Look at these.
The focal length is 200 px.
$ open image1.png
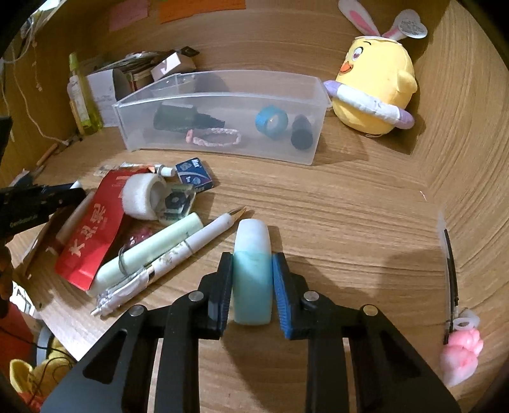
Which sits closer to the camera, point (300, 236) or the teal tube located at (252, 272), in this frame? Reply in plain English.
Pretty sure it's the teal tube located at (252, 272).

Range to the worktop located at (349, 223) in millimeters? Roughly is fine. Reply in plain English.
153 mm, roughly.

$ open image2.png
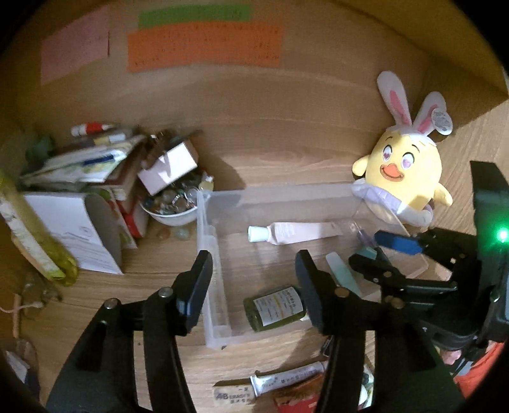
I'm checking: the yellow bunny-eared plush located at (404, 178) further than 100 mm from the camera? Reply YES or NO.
YES

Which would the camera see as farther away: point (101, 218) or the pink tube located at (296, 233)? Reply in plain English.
The pink tube located at (296, 233) is the farther one.

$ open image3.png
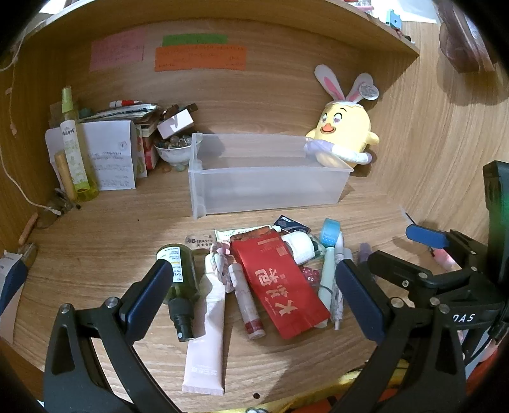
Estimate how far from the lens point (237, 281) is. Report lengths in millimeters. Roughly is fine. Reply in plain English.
I'd say 186 mm.

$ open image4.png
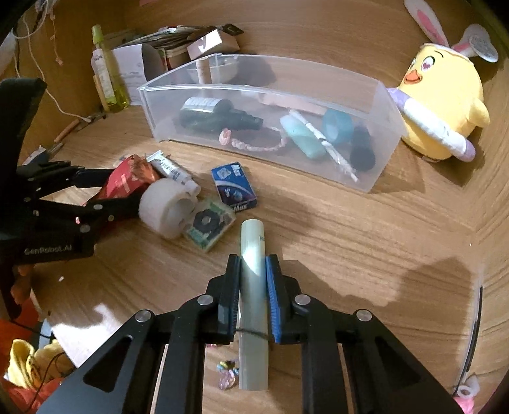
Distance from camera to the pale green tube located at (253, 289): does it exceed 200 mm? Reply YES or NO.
NO

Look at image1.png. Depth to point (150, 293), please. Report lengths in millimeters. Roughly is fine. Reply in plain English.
Around 114 mm.

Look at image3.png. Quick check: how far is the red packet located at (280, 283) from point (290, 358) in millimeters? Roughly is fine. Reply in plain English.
Best guess: 80 mm.

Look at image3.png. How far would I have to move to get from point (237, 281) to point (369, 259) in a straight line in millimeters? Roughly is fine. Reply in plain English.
Around 125 mm.

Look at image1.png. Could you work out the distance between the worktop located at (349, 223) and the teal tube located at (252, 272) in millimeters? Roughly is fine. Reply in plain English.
It's about 99 mm.

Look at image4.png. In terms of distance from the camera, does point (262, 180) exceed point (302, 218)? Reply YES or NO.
YES

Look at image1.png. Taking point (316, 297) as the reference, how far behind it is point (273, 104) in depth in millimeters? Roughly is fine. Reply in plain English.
85 mm.

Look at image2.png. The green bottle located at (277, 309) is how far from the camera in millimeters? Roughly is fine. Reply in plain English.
Looks like 161 mm.

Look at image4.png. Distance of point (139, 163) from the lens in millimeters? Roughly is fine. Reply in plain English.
About 164 mm.

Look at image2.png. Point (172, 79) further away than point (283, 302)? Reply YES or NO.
YES

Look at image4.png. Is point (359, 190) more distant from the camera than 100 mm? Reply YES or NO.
YES

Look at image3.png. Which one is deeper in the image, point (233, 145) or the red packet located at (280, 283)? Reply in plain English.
The more distant is point (233, 145).

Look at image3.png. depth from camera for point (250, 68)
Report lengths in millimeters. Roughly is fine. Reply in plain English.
378 mm.

